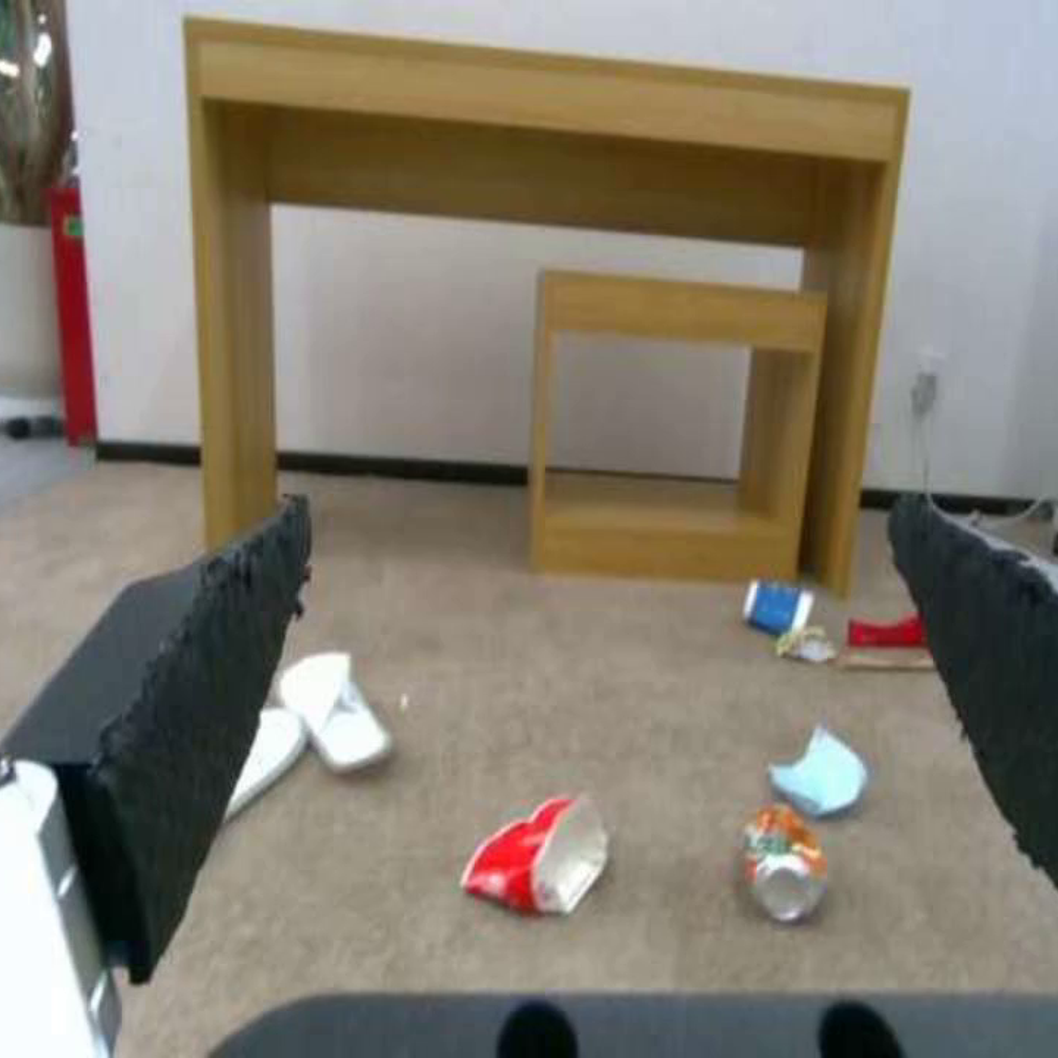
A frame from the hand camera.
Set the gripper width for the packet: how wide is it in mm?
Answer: 133
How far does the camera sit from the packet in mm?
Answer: 682
